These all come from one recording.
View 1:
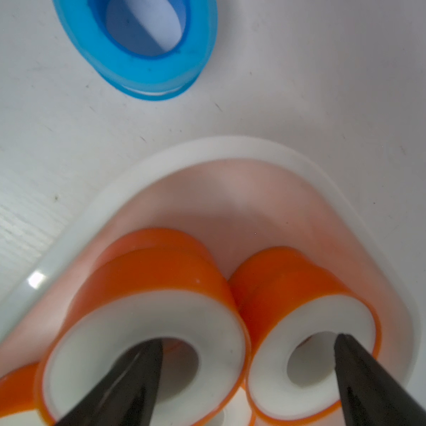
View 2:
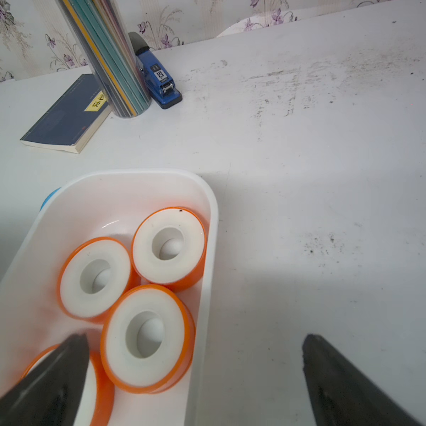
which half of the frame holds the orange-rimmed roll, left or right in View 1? right
